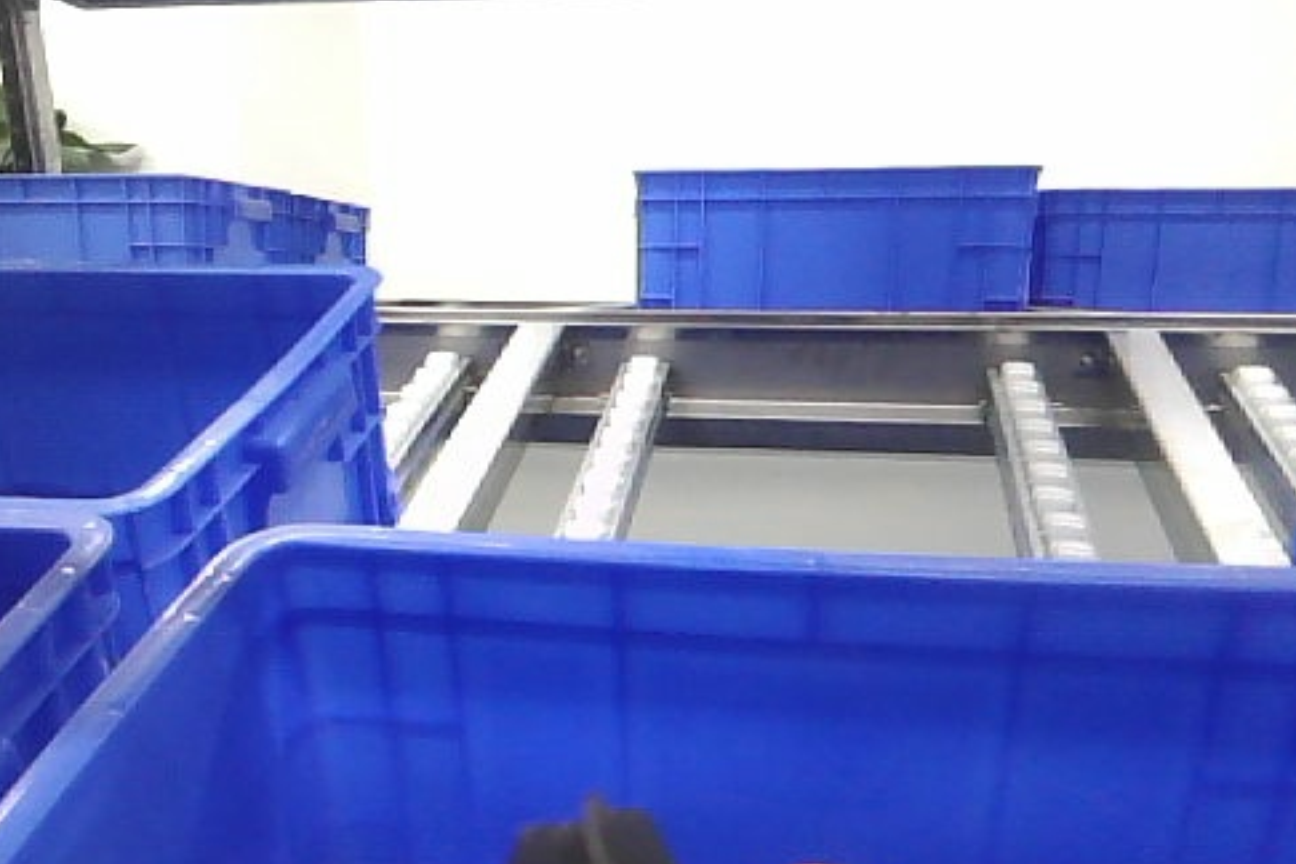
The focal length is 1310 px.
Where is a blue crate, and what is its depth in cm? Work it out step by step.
Position in the image: (884, 236)
Edge pixels: (641, 238), (1030, 238)
Apparent span = 1030 - 641 = 389 px
True span: about 42.0 cm
Depth = focal length * true span / apparent span = 1310 * 42.0 / 389 = 141.4 cm
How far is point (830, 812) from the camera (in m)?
0.50
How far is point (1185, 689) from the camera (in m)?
0.45
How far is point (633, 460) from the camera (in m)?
0.96
